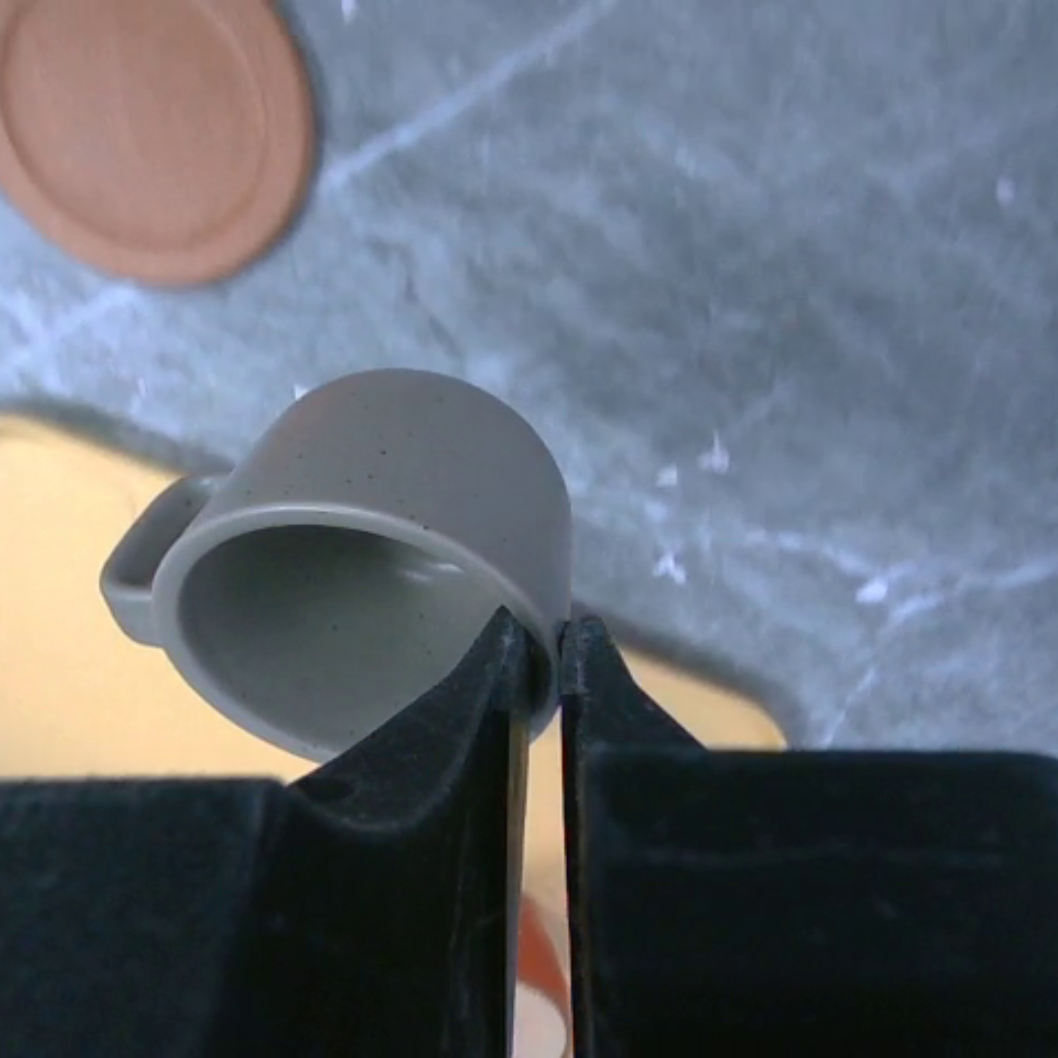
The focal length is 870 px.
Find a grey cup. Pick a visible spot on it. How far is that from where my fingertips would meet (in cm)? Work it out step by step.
Where the fingertips would meet: at (569, 621), depth ≈ 14.9 cm
Grey cup: at (314, 585), depth ≈ 17.2 cm
Ahead = object depth − fingertip depth = 17.2 − 14.9 = 2.3 cm
Right of the fingertips ≈ -5.1 cm
Down from the fingertips ≈ -0.4 cm
Distance = √(ahead² + right² + down²) = √(2.3² + (-5.1)² + (-0.4)²) = 5.6 cm
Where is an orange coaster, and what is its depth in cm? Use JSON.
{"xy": [146, 131], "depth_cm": 23.0}
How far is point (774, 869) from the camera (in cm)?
3.2
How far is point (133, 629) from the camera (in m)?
0.148
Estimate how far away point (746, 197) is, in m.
0.250
